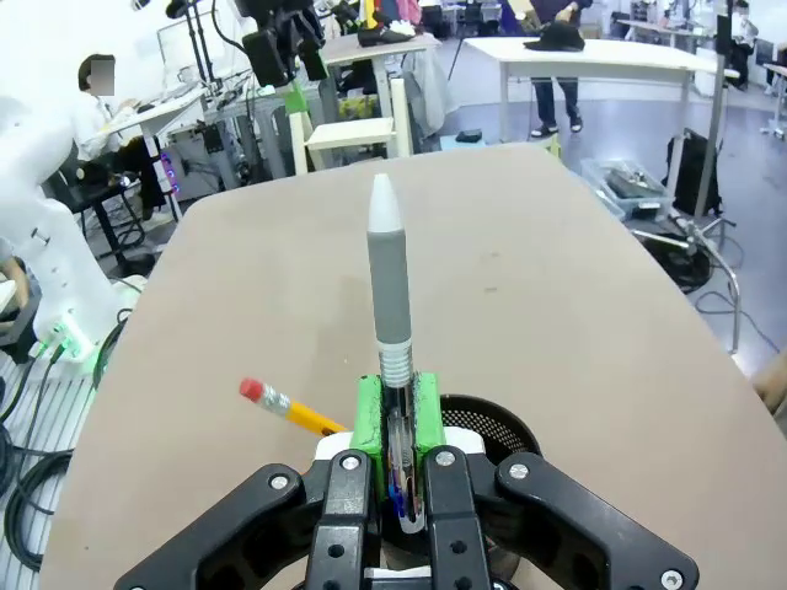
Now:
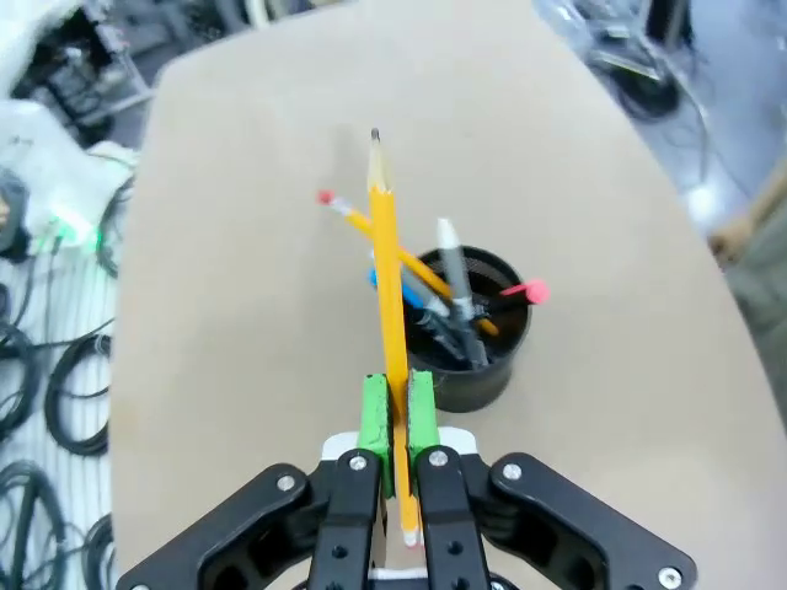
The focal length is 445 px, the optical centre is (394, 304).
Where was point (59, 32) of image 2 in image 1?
[114, 157]
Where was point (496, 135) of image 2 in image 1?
[525, 290]
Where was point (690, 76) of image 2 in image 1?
[719, 243]
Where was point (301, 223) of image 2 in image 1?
[298, 372]
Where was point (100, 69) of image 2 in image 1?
[148, 206]
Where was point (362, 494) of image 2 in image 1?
on the gripper
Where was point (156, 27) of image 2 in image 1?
[207, 177]
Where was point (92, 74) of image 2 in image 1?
[140, 209]
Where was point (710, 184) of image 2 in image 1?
[741, 352]
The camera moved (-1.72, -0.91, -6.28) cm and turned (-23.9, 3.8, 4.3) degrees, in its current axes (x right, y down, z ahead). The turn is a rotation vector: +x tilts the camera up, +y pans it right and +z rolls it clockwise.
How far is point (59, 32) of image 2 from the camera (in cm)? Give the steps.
Same point in image 1: (114, 157)
Lens distortion: too large to triangulate
Depth by eye: about 149.2 cm
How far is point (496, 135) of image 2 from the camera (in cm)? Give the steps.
Same point in image 1: (525, 290)
Lens distortion: too large to triangulate
Depth by eye: about 43.3 cm
